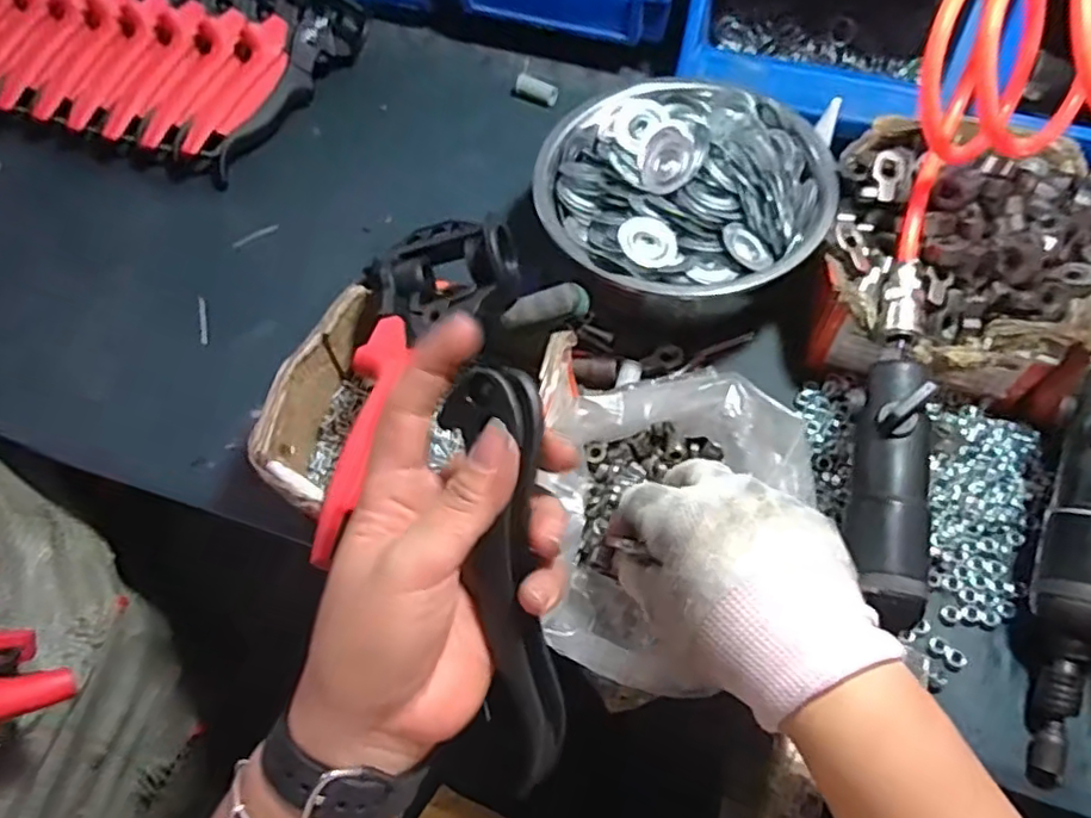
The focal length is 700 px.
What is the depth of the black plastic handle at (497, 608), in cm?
27.0
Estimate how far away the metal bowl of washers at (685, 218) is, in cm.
46.8
